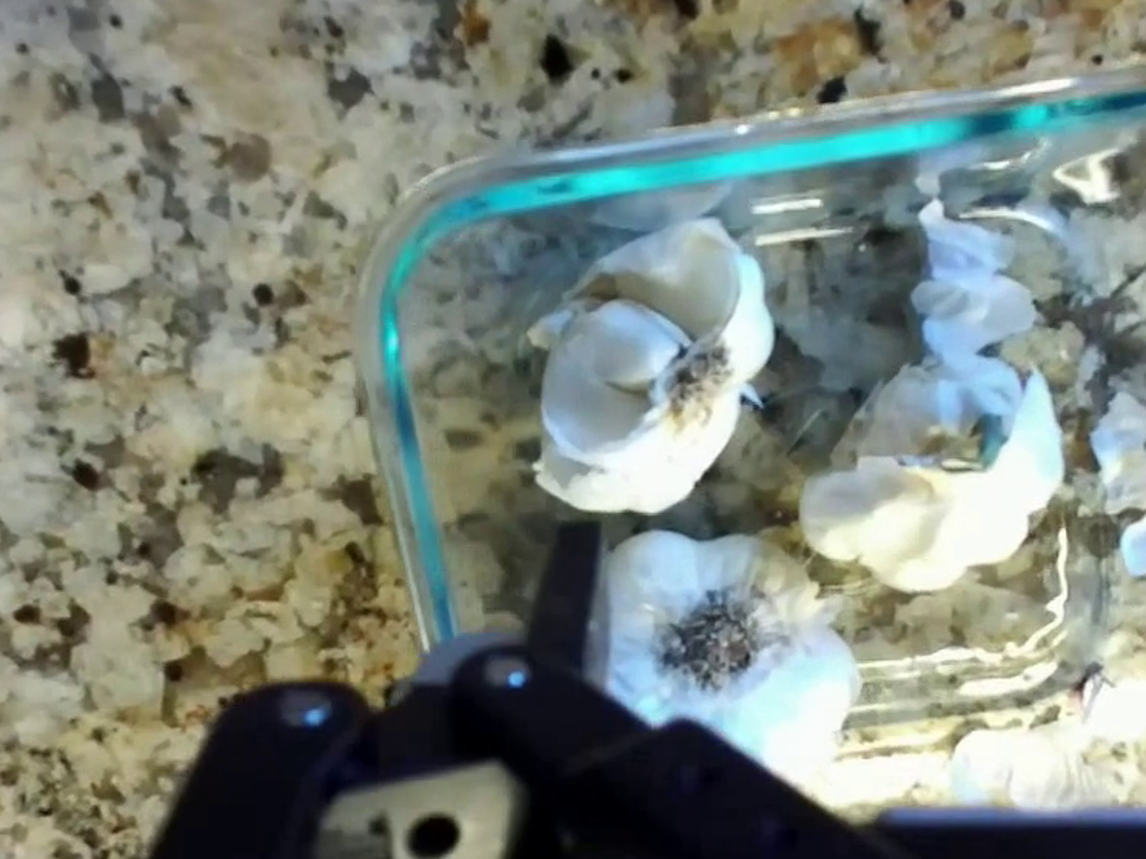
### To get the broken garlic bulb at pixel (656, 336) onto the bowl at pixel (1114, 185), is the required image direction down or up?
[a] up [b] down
a

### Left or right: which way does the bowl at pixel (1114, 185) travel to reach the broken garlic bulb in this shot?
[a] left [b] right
a

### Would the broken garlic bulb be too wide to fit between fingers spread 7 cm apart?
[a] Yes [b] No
b

